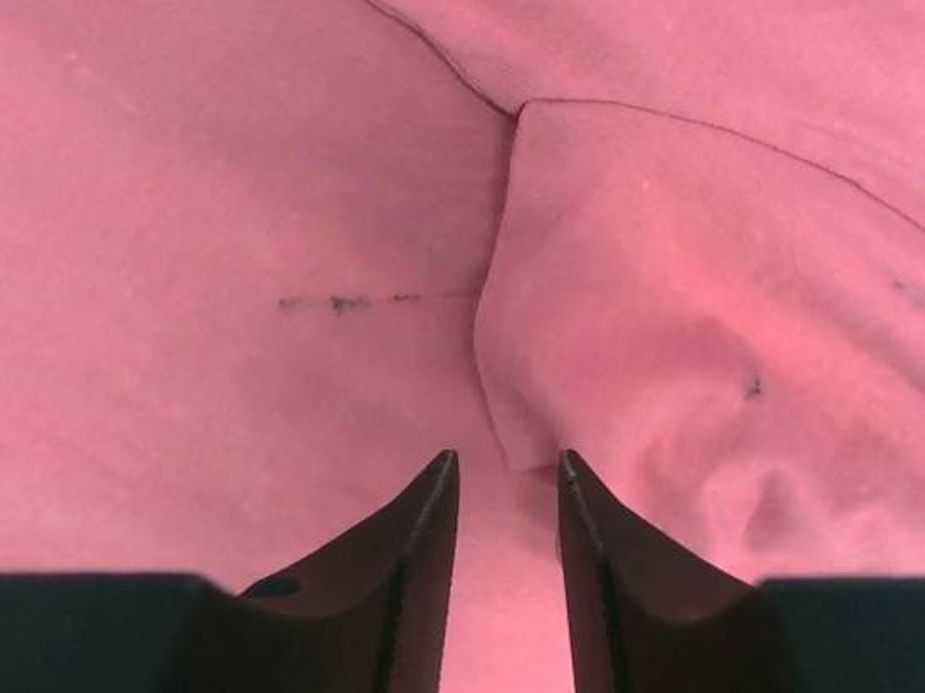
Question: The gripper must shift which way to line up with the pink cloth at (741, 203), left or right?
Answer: right

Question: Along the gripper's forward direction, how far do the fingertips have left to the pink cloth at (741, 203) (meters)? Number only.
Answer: 0.061

